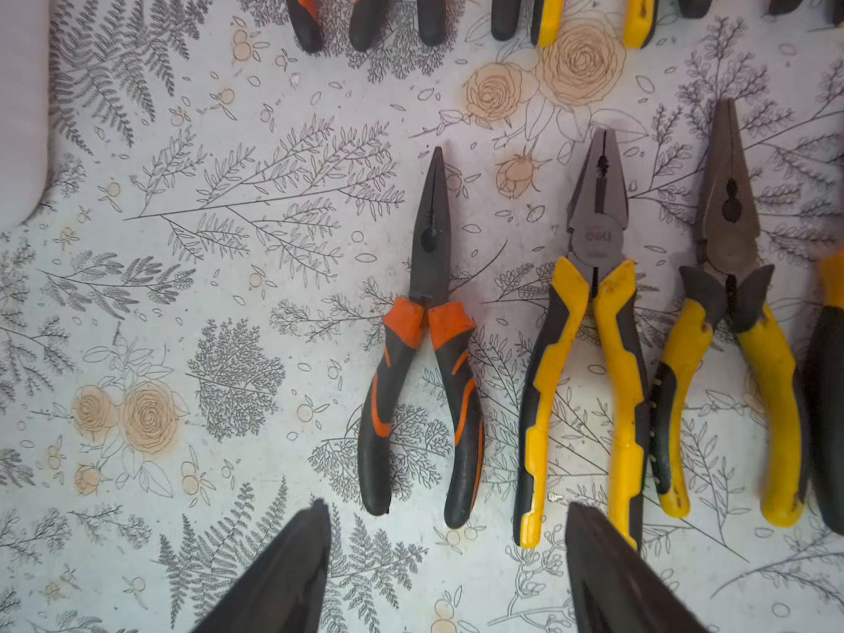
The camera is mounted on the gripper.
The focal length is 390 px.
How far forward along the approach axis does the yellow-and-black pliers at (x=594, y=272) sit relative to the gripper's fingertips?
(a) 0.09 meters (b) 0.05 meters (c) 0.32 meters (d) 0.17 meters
(a)
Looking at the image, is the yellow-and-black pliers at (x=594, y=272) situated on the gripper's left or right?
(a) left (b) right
(b)
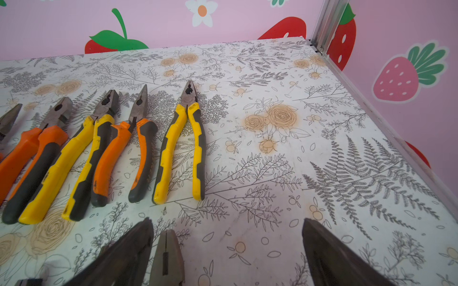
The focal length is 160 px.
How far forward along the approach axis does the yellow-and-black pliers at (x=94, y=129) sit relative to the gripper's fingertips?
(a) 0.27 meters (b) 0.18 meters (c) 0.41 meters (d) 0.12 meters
(d)
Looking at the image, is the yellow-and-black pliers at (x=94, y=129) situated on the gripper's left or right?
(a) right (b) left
(b)
